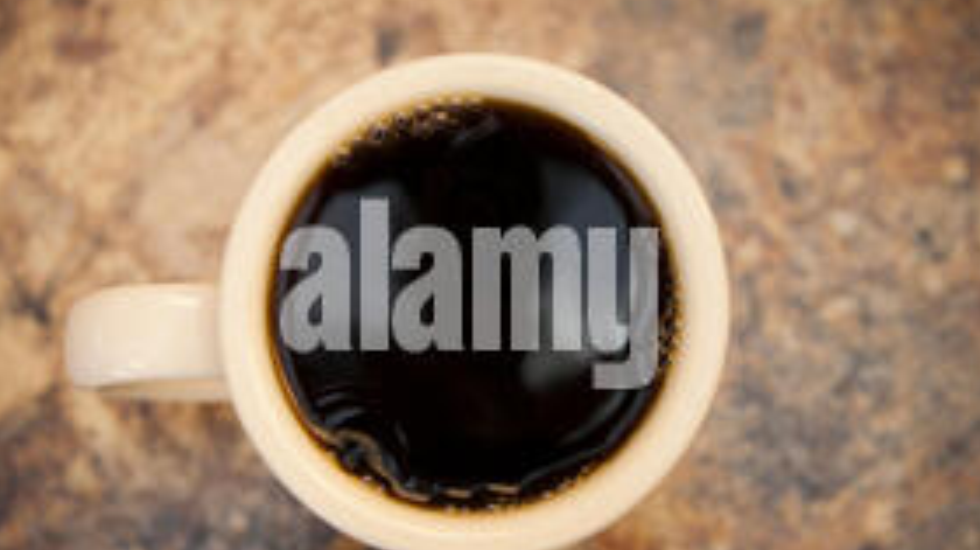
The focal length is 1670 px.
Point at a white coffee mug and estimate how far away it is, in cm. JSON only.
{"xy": [250, 369], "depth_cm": 28.0}
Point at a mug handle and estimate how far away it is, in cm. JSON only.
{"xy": [148, 345], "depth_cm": 28.1}
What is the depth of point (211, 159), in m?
0.354
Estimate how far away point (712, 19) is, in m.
0.356
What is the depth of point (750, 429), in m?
0.352
